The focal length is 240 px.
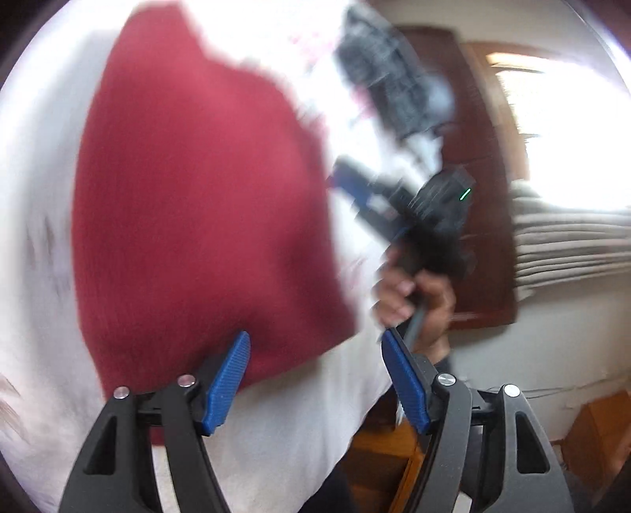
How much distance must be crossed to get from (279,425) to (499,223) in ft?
3.850

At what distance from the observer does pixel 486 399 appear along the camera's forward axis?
67 millimetres

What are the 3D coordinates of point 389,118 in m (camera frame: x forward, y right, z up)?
(0.572, 0.215, 0.427)

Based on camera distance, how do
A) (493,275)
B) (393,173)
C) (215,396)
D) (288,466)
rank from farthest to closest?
1. (493,275)
2. (393,173)
3. (288,466)
4. (215,396)

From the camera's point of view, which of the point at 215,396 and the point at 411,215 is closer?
the point at 215,396

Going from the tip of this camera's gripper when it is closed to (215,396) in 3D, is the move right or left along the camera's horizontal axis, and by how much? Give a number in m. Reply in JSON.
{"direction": "left", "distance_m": 0.036}

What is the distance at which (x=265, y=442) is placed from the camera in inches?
7.71

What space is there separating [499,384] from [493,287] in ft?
2.089

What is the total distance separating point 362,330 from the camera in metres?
0.424

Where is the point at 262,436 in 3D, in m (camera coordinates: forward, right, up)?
(0.194, -0.052, -0.169)

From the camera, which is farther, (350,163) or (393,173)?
(393,173)

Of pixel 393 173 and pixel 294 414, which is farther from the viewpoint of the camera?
pixel 393 173

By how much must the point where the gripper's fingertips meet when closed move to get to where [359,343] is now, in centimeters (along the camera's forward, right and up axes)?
(27.8, 8.0, -10.1)

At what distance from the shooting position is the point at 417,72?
0.588 metres

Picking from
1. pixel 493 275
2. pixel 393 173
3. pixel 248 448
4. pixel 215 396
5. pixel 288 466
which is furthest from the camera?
pixel 493 275

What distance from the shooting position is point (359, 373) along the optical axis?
1.346 feet

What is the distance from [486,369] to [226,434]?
1.420m

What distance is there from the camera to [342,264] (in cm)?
34.9

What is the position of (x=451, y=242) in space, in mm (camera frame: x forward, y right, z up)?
(230, 147, 27)

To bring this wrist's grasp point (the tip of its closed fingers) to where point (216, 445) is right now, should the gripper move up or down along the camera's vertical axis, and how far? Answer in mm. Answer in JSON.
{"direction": "down", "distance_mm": 109}

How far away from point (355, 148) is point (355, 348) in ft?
1.213

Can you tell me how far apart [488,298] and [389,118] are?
0.909 metres

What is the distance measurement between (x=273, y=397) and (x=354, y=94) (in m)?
0.583

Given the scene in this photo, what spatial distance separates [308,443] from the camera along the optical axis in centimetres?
25.8

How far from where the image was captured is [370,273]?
18.02 inches

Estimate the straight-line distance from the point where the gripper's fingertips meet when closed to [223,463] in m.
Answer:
0.154

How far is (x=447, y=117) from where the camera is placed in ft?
2.853
